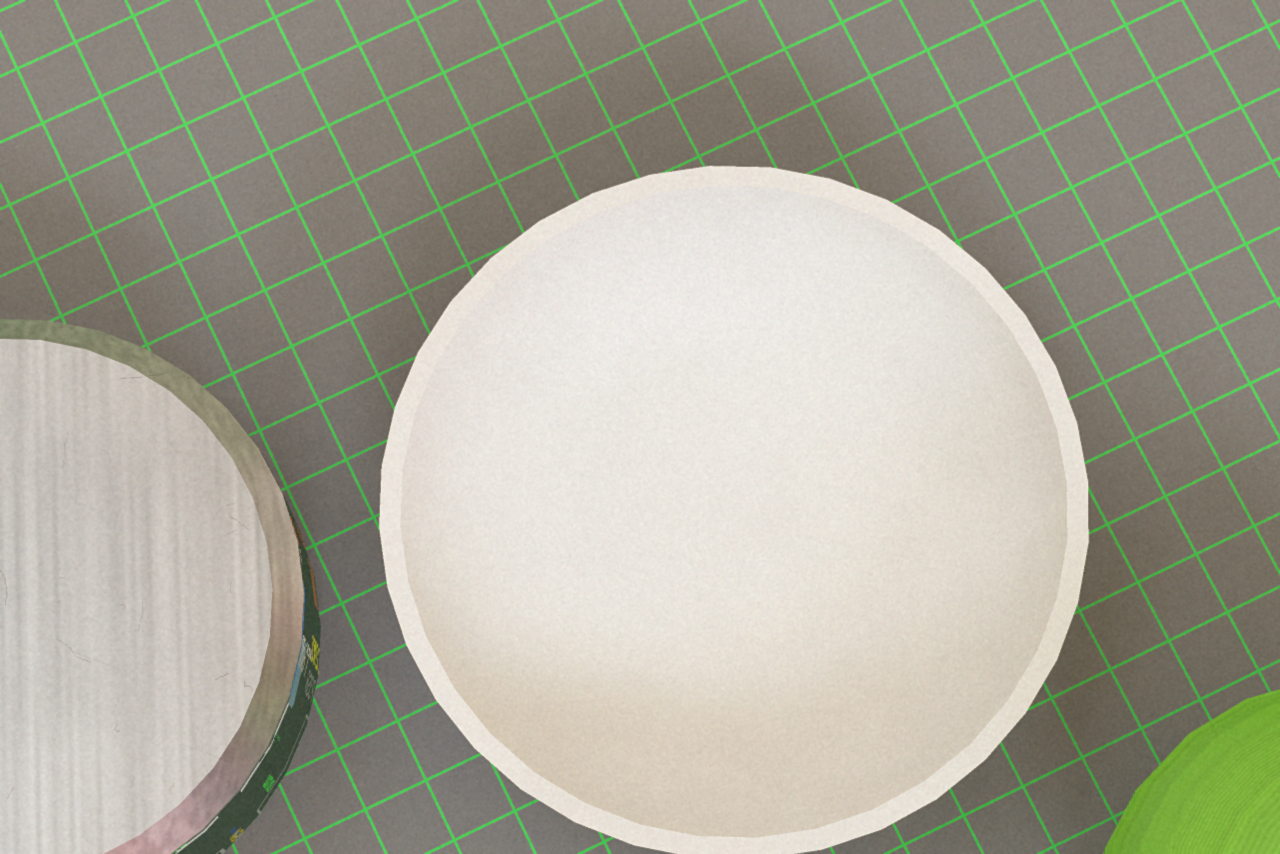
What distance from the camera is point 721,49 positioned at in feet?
1.831

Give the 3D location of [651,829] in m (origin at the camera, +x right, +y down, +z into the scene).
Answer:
(0.002, 0.056, 0.502)

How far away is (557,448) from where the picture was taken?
0.538 metres

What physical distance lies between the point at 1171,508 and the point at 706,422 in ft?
0.234

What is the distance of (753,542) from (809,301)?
0.122 ft

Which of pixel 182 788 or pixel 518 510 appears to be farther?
pixel 518 510

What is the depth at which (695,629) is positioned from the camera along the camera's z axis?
0.533m

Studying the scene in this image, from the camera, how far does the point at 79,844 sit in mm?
494

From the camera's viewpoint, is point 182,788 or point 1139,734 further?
point 1139,734

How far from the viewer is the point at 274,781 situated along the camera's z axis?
0.522m

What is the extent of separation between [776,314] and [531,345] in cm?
3.8

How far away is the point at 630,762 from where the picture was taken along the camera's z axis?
52.2 centimetres

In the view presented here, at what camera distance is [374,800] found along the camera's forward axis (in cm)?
53.1

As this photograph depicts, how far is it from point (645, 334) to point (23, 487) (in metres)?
0.097

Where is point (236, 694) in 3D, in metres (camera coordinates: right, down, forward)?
(-0.056, 0.037, 0.499)

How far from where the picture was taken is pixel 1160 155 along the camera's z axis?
554 mm

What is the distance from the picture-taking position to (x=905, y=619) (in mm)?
532

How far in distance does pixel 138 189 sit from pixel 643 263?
8.1cm

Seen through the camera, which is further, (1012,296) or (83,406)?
(1012,296)

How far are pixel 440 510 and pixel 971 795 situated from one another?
0.089m

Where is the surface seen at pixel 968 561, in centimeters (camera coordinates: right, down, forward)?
(4.9, 2.0, 53.1)
